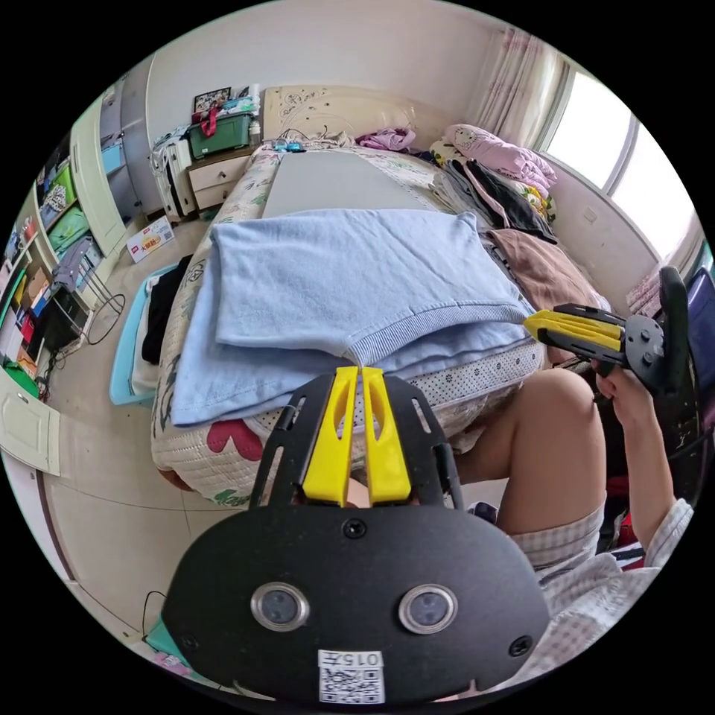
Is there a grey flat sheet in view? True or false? true
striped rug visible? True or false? false
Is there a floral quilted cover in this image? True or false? true
